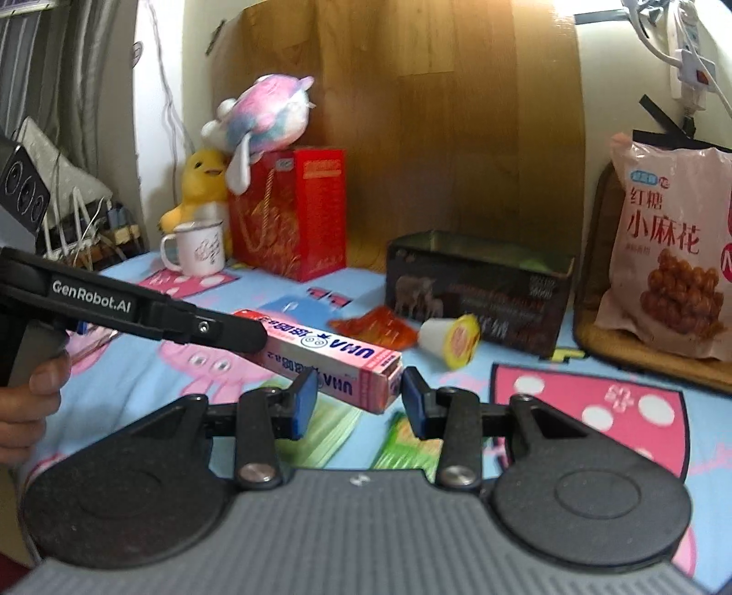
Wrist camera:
Operator: Tell me the depth offset from the point at (x=516, y=223) to the point at (x=122, y=79).
Robot: 183 mm.
Operator: Is the point at (x=178, y=80) nearer to the camera than the point at (x=361, y=347), or the other way round?
Robot: The point at (x=361, y=347).
Operator: Depth-wise, the point at (x=203, y=214) or the point at (x=632, y=348): which comes first?
Robot: The point at (x=632, y=348).
Operator: If I'm looking through this camera, how far away is the point at (x=126, y=232)?
Robot: 697 mm.
